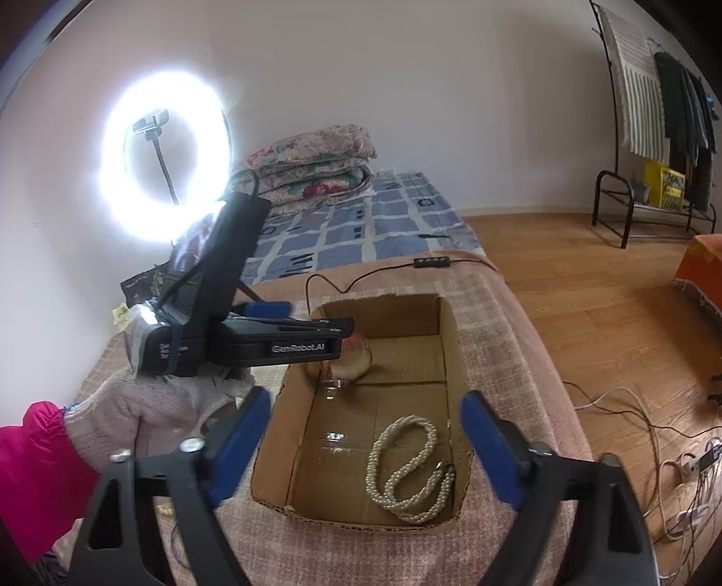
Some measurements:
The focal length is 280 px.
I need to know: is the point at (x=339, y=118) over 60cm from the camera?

Yes

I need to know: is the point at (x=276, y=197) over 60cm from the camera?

Yes

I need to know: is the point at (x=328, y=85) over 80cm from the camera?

Yes

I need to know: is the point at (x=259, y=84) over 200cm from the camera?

No

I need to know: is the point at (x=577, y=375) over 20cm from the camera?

Yes

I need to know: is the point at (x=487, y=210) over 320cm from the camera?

No

